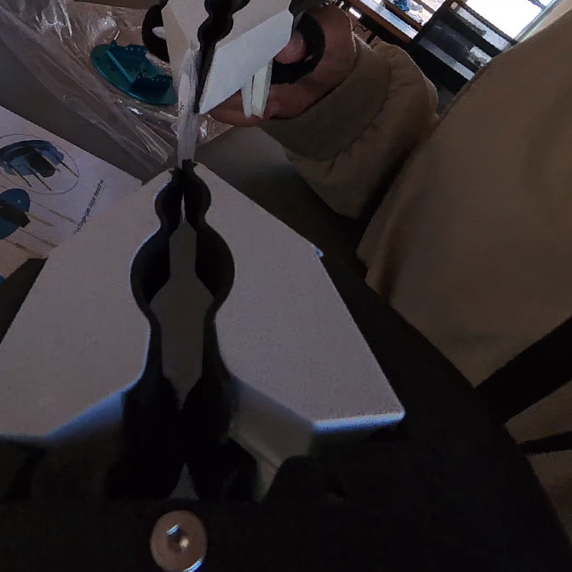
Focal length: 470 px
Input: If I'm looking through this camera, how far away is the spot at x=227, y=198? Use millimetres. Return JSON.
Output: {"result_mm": 113}
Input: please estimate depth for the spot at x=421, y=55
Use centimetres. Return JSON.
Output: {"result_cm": 231}
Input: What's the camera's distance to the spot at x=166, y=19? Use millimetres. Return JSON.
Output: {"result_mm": 191}
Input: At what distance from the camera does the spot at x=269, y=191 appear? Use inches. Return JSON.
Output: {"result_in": 14}
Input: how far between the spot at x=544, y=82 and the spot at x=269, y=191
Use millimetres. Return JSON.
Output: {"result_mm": 182}
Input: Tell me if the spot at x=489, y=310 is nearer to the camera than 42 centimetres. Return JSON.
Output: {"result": true}
